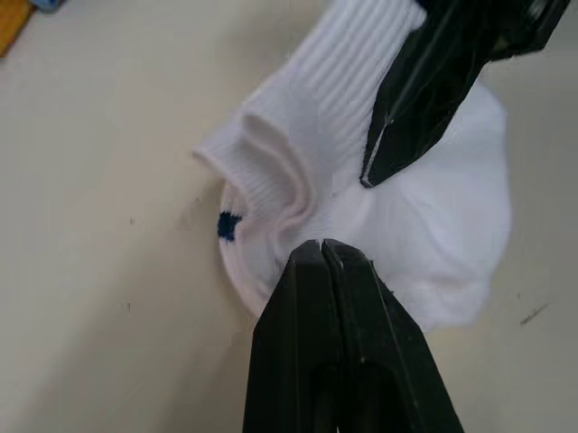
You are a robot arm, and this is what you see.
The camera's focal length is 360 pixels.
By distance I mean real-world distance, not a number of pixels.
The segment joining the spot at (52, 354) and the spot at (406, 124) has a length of 12.1 cm.
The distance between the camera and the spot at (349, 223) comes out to 11.1 cm.
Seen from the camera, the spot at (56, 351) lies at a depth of 10.1 cm.
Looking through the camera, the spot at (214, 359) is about 10.2 cm away.
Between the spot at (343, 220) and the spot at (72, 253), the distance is 8.8 cm.
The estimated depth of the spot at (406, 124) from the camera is 10.5 cm.
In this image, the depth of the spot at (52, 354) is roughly 10.1 cm.
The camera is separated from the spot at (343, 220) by 11.0 cm.
